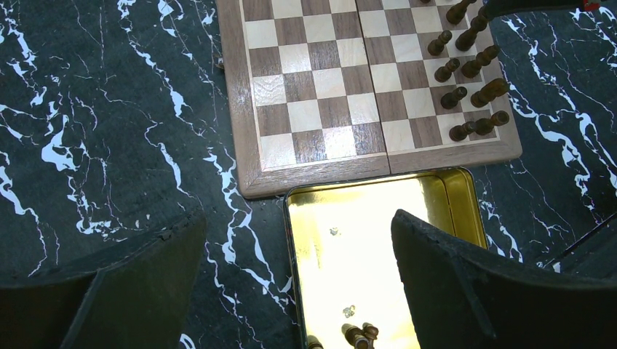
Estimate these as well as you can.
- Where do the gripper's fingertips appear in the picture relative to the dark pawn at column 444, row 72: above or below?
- below
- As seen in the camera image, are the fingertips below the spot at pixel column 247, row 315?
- no
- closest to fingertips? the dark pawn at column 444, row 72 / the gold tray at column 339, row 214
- the gold tray
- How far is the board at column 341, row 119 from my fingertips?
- 17.8 centimetres
